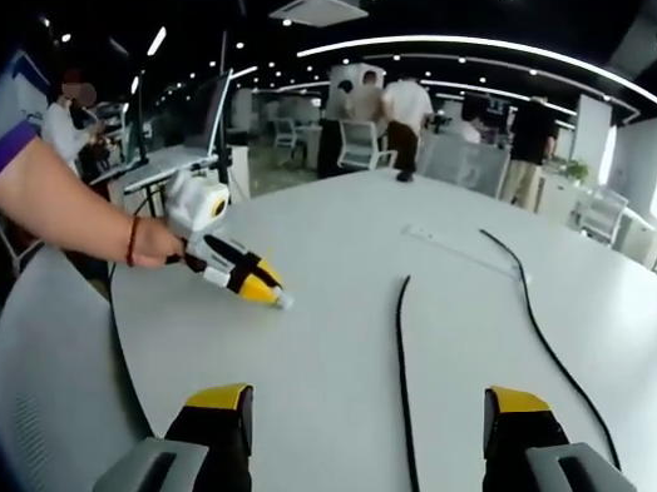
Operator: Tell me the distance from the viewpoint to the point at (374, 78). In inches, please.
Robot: 113.9
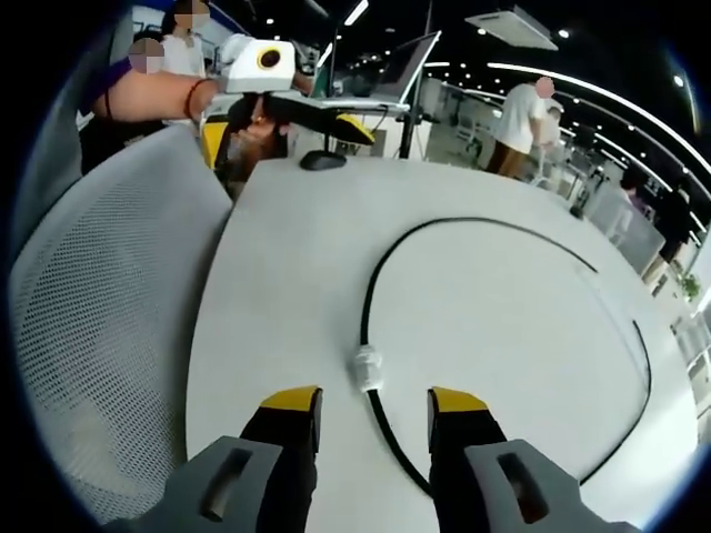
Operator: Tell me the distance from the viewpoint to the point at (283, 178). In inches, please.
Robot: 15.5
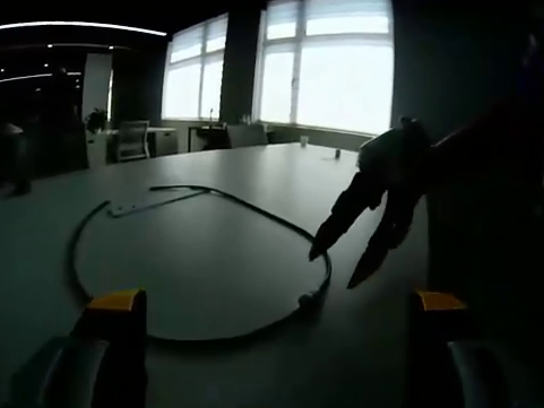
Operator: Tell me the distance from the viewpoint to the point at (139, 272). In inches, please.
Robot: 11.6
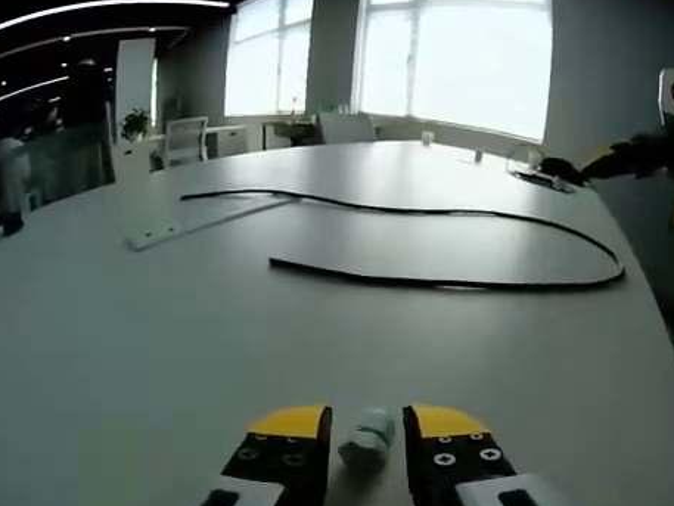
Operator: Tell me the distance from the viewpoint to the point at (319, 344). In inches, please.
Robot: 8.2
